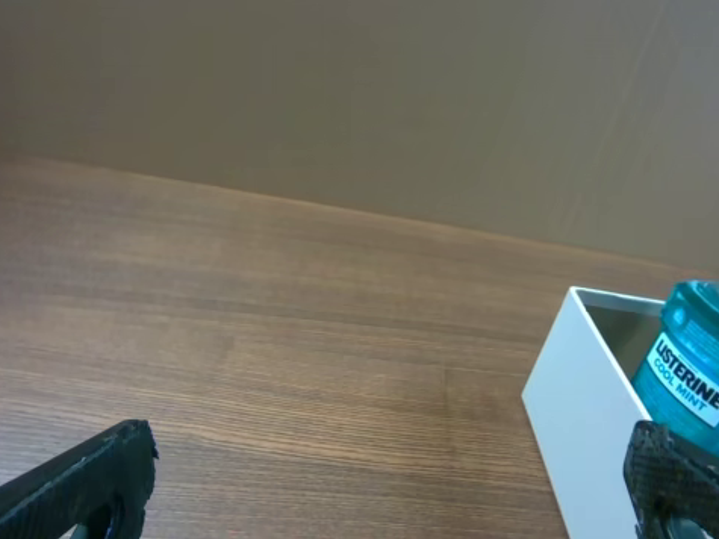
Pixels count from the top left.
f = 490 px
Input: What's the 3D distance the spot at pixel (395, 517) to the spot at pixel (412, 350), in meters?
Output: About 0.149 meters
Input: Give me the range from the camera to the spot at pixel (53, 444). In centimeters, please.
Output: About 28.3 centimeters
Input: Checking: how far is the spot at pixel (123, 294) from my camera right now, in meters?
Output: About 0.410 meters
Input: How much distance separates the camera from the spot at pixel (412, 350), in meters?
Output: About 0.401 meters
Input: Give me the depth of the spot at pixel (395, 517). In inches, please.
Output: About 10.7 inches
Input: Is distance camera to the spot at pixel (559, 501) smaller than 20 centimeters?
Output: No
